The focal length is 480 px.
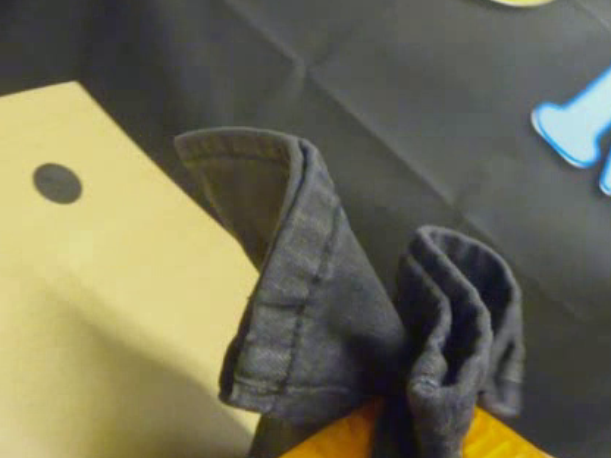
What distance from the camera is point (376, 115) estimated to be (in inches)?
21.78

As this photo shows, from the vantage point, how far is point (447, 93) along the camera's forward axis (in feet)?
1.701

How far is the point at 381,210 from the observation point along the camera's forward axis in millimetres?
594

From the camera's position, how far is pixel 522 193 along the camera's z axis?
53.0 centimetres

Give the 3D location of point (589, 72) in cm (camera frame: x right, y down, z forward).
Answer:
(33.0, -21.5, 45.5)

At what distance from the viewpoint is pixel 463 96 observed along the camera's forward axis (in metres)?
0.514

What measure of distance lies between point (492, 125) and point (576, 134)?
0.106m

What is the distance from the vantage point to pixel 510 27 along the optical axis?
46.9cm

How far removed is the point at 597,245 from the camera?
52.1 cm

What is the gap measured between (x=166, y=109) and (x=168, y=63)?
74 mm

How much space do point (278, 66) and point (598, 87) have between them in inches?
15.84

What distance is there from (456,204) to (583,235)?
17.6 centimetres

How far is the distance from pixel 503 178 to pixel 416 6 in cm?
26.5

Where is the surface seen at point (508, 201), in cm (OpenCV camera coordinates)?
(24.9, -3.7, 53.9)

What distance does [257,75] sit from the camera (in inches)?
22.85

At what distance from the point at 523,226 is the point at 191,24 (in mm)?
544

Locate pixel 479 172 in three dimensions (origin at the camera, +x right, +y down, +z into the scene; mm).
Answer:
(210, -78, 538)

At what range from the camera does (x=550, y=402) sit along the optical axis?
0.649m
